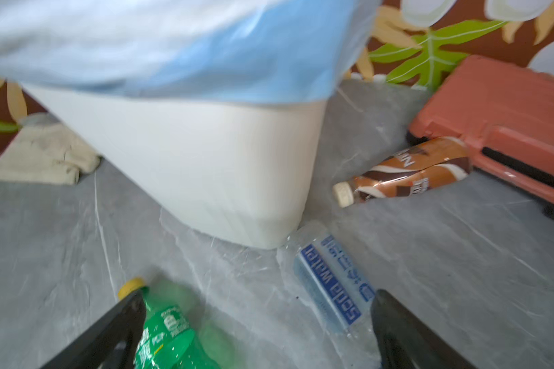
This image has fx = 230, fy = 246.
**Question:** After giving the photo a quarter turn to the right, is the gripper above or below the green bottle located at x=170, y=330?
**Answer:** below

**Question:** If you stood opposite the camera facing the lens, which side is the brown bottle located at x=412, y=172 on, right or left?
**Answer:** left

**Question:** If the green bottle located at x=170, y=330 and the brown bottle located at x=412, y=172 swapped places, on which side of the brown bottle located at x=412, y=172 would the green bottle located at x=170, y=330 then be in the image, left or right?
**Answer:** right

